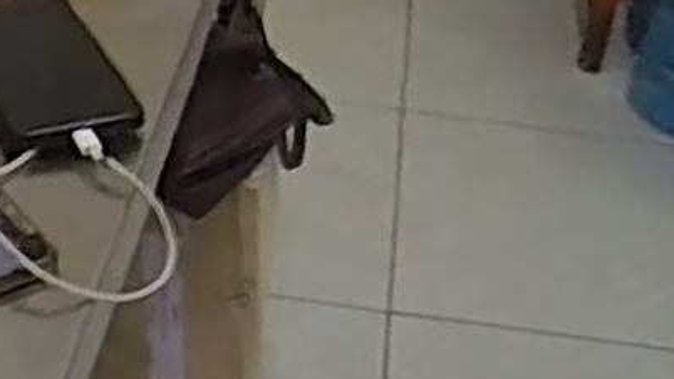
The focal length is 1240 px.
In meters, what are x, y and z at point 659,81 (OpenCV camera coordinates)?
(0.636, -0.212, 2.480)

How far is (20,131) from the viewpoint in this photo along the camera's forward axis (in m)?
0.695

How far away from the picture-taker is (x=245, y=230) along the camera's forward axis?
1.239m

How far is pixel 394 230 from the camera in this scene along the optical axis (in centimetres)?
216.4

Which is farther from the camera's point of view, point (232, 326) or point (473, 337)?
point (473, 337)

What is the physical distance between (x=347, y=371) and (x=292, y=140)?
52.0cm

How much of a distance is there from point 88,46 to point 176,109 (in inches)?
2.63

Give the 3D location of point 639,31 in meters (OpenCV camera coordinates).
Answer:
(0.603, -0.315, 2.517)

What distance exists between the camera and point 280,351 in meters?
1.895

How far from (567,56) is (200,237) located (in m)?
1.610

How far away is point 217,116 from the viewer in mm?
1197

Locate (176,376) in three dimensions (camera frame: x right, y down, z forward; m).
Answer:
(-0.175, 0.204, 1.344)

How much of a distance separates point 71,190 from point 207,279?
1.948 ft

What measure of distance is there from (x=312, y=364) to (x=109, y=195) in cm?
119.9

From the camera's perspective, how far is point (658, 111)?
247.9 centimetres

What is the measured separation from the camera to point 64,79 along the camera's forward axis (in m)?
0.730

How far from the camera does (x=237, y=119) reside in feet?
3.952

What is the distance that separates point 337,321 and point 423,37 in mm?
1108

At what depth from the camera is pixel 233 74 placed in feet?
3.953
